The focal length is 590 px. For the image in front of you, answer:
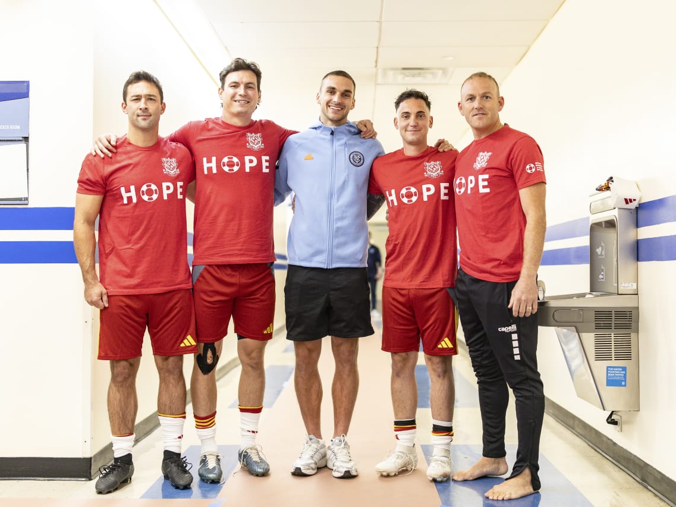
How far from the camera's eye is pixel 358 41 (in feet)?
15.2

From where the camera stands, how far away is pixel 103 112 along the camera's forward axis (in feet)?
9.87

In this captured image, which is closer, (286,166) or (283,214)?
(286,166)

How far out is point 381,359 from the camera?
6.68 m

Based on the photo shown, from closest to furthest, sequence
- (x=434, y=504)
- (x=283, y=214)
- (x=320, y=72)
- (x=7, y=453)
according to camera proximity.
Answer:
(x=434, y=504), (x=7, y=453), (x=320, y=72), (x=283, y=214)

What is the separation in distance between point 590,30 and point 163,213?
8.48ft

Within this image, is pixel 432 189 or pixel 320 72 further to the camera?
pixel 320 72

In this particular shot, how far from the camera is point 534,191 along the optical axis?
8.07 ft

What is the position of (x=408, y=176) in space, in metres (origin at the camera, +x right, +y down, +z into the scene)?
(0.33, -0.36, 2.77)

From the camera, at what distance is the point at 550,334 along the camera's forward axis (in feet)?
13.2

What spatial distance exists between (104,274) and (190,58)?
2757mm

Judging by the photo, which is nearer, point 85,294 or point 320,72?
point 85,294

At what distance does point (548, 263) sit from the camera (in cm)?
415

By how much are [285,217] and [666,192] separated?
8465 millimetres

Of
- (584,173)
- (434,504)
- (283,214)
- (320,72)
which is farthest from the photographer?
(283,214)

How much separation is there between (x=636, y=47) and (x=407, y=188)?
1.30 m

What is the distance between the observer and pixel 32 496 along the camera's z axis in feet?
8.57

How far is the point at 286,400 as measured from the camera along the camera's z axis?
4499mm

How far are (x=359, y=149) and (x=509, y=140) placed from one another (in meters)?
0.71

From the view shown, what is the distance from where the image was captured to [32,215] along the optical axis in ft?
9.43

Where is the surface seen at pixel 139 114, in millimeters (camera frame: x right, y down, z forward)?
(-881, -618, 2627)

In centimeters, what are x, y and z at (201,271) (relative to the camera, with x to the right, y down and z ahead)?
(-63, 8, 274)

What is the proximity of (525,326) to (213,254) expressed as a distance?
4.68ft
